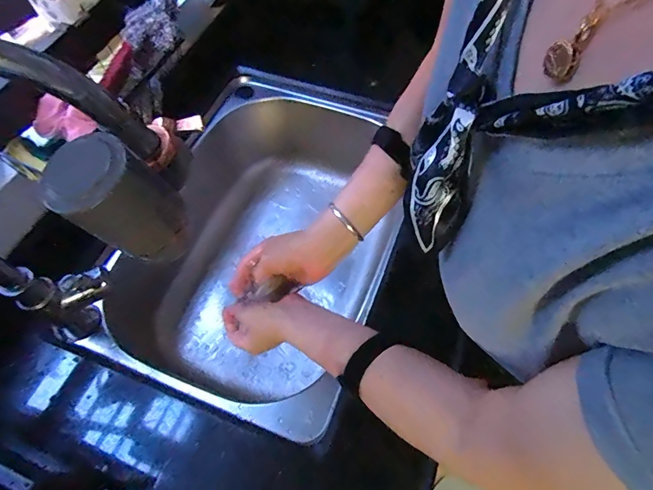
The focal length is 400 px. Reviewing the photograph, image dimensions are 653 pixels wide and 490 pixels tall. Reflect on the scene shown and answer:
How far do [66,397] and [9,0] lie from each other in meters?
0.58

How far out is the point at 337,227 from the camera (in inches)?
17.66

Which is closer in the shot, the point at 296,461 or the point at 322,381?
the point at 296,461

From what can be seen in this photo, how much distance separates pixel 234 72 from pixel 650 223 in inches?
32.18

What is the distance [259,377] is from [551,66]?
0.65 m

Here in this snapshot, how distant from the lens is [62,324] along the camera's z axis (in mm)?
552

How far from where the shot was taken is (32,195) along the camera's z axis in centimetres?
53.8

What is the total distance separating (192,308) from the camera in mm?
758

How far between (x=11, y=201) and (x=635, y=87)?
637mm

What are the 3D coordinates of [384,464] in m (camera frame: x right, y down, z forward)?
(0.066, 0.250, 0.458)

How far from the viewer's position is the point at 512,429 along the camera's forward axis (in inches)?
8.80

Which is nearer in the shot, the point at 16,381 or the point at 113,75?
the point at 113,75

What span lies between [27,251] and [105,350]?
0.555ft

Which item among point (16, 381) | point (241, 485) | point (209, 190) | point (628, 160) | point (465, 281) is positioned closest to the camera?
point (628, 160)

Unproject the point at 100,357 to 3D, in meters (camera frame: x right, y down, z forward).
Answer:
(-0.302, 0.151, 0.551)

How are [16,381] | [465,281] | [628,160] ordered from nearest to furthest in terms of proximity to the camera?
[628,160]
[465,281]
[16,381]

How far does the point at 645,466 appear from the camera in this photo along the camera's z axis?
13.2 cm

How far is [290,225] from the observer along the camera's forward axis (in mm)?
841

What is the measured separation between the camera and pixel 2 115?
1.460 feet

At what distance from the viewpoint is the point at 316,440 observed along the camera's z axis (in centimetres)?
47.8

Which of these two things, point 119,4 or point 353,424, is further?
point 119,4

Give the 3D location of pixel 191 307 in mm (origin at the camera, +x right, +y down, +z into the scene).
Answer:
(-250, 116, 759)

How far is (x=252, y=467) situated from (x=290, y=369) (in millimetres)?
233
